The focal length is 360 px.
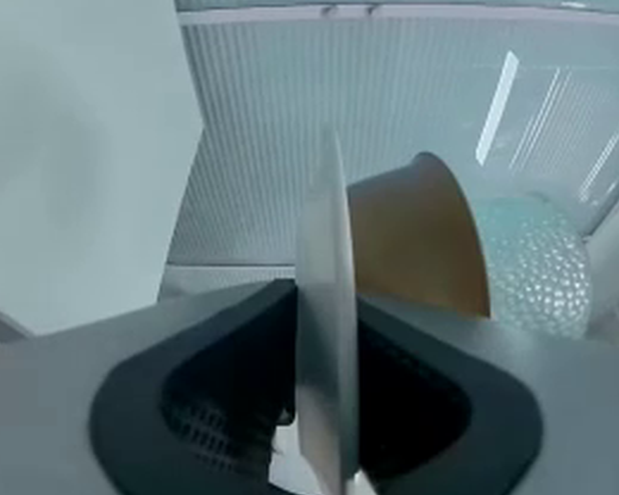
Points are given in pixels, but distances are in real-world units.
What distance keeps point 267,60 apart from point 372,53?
256mm

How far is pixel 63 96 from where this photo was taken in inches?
12.35

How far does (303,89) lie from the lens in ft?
2.732

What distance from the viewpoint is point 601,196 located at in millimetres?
1307

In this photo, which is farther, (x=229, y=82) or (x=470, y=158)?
(x=470, y=158)

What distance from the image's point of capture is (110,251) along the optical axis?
452mm

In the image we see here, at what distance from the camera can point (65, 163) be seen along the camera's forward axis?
0.339m

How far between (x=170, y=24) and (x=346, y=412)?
2.285ft

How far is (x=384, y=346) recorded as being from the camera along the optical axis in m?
0.088

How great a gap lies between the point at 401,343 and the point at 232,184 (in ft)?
3.596

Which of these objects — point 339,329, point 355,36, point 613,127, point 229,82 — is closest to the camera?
point 339,329

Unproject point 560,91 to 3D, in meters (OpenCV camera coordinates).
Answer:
(0.746, -0.402, 0.855)

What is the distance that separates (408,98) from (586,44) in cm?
53.6

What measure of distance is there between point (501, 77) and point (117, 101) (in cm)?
90.9

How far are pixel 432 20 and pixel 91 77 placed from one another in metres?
0.712

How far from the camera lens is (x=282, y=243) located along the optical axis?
1.408m

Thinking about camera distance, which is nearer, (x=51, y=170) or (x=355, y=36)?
(x=51, y=170)

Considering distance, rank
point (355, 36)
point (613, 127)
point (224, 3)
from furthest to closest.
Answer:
point (613, 127) > point (355, 36) > point (224, 3)

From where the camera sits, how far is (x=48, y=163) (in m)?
0.311

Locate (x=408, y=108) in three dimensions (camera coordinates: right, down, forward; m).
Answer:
(0.270, -0.361, 0.892)

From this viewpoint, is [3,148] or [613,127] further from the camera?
[613,127]

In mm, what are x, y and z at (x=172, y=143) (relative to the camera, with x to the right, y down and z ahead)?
(-266, -187, 646)

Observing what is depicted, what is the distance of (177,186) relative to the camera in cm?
68.7
